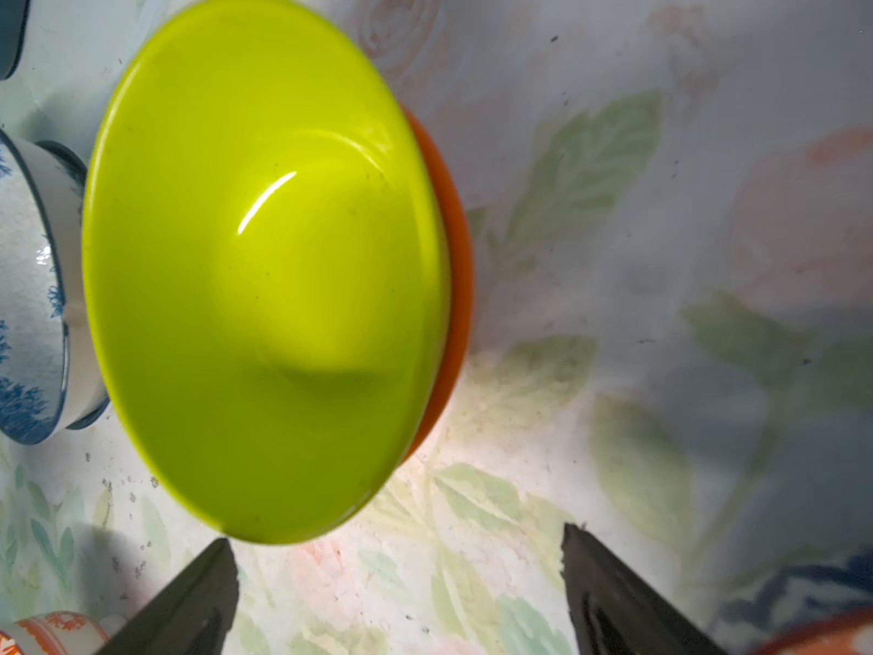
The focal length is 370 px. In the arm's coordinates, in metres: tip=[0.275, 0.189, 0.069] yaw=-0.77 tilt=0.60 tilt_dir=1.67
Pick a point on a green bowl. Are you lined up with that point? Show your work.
Green bowl: pixel (259, 273)
Going straight down, the gripper lands at: (462, 462)
Offset right in the picture: about -0.063 m
Offset up in the picture: about 0.069 m
Picture right, in the arm's axes = (cos(yaw), sin(yaw)) = (cos(-0.77), sin(-0.77)) = (0.718, -0.696)
Picture up, in the arm's axes = (-sin(yaw), cos(yaw)) = (0.696, 0.718)
Move = offset right * picture right + offset up * picture up = -0.063 * (0.718, -0.696) + 0.069 * (0.696, 0.718) = (0.003, 0.093) m
Goal = tip + move = (0.275, 0.189) + (0.003, 0.093) = (0.278, 0.282) m
Distance to move = sqrt(0.003^2 + 0.093^2) = 0.093 m
Lined up (within 0.02 m)? 0.093 >= 0.02, so no
